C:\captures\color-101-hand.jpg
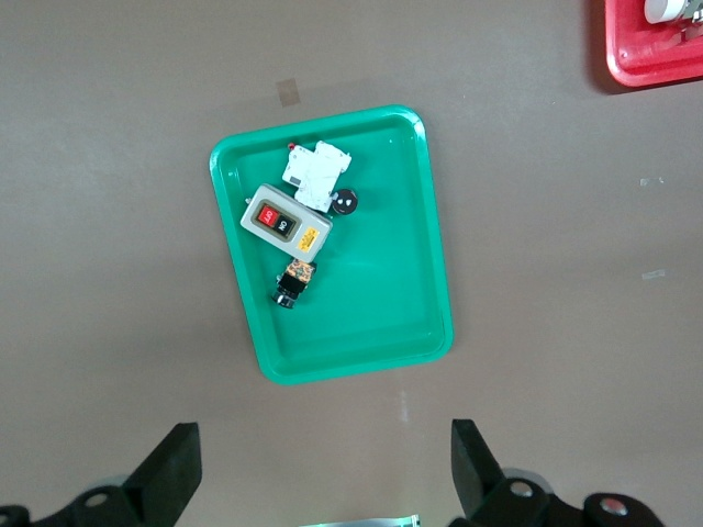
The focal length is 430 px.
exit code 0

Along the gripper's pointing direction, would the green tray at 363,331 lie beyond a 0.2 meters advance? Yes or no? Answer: Yes
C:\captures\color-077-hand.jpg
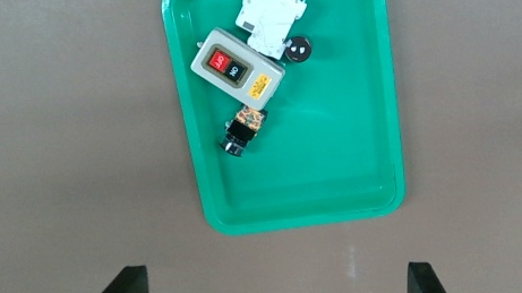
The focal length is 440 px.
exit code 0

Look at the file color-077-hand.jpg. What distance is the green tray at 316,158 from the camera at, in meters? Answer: About 0.584 meters.
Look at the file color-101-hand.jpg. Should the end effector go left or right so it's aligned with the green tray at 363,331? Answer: Pretty sure it's right.
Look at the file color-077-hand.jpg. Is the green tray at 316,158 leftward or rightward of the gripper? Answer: right
